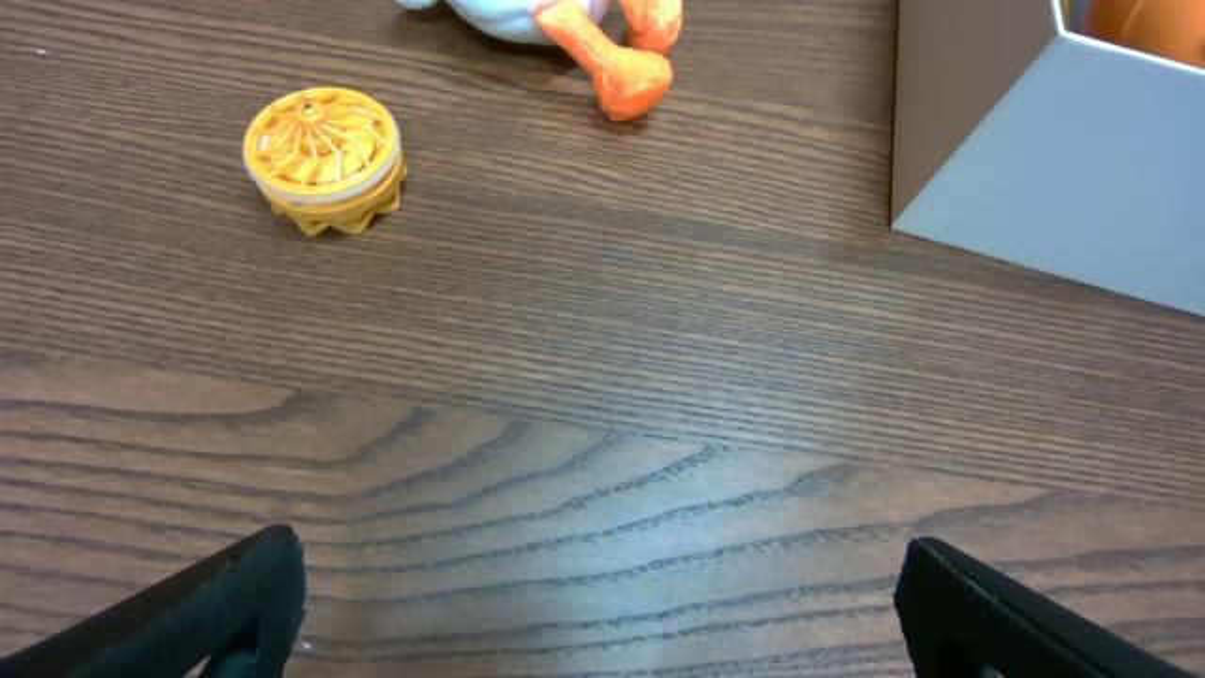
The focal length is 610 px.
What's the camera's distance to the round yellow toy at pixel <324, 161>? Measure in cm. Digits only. 20.2
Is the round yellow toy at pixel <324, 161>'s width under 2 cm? nope
